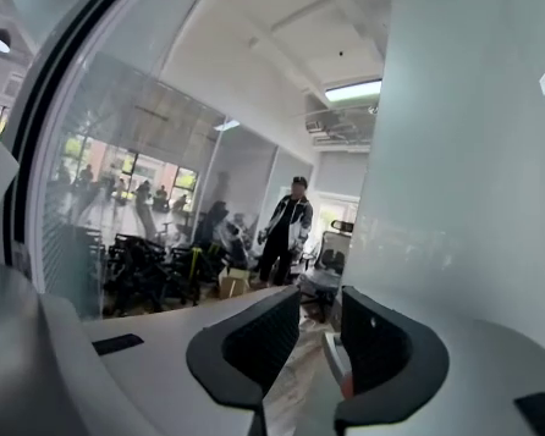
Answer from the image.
point column 267, row 40 depth from viewpoint	218 centimeters
distance point column 215, row 73 to point column 290, row 250	284 centimeters
measured depth of point column 230, row 275	226 centimeters
point column 240, row 54 → point column 257, row 225 length	302 centimeters
deeper object, point column 290, row 250 vs point column 257, row 225	Point column 257, row 225
